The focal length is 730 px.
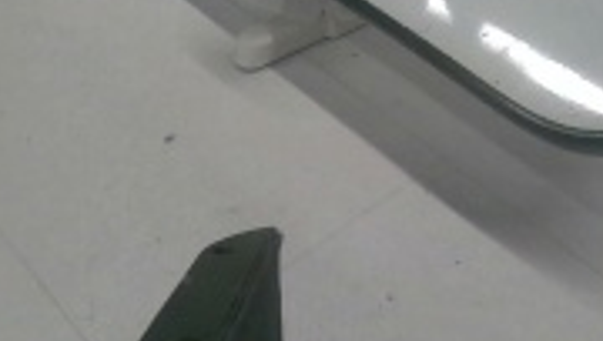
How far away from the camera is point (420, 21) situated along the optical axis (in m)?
0.165

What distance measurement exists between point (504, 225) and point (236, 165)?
67mm

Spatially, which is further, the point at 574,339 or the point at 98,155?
the point at 98,155

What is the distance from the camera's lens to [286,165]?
0.182m

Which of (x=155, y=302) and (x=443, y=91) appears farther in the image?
(x=443, y=91)

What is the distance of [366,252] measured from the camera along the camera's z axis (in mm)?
163

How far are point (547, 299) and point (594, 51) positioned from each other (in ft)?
0.173

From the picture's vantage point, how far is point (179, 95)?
0.663ft

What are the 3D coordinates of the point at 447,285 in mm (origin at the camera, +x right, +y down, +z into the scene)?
(32, 25, 155)

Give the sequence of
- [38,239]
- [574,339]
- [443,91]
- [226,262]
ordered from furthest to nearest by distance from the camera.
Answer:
[443,91], [38,239], [574,339], [226,262]

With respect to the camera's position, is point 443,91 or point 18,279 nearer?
point 18,279

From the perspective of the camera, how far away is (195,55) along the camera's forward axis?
0.214 metres

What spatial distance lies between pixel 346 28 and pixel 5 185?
0.100 metres

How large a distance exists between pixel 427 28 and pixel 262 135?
0.051 meters

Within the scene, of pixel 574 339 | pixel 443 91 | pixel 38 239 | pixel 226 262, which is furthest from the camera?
pixel 443 91

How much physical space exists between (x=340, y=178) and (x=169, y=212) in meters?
0.041

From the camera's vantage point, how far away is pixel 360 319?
0.151 metres

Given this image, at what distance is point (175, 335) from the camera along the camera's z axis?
7.4 centimetres

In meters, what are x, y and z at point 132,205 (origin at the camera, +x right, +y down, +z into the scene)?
(-0.039, 0.009, 0.175)

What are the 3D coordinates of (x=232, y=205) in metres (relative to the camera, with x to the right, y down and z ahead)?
(-0.016, 0.009, 0.174)

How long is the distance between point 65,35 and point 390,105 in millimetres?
96

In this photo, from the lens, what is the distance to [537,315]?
14.9 cm

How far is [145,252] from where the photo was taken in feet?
0.543
